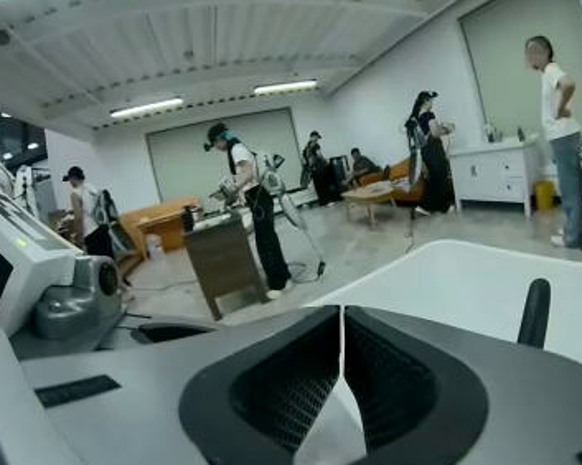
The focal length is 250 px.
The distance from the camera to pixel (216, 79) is 3.40 m.
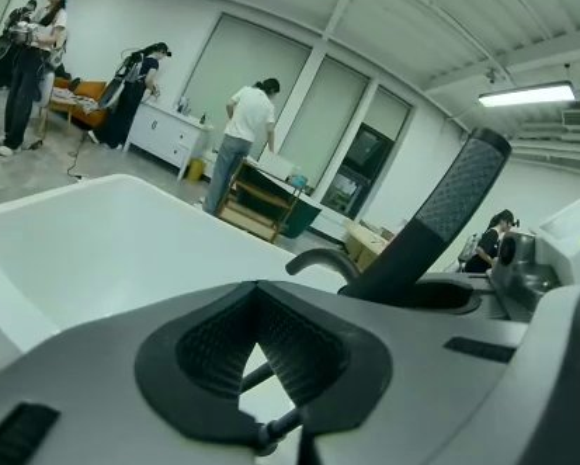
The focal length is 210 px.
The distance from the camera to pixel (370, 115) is 2.92 m.
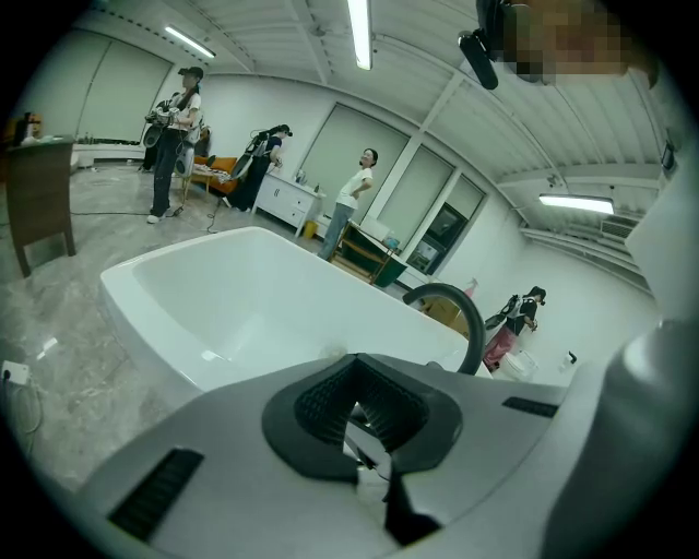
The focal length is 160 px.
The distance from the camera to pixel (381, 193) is 2.73 m.
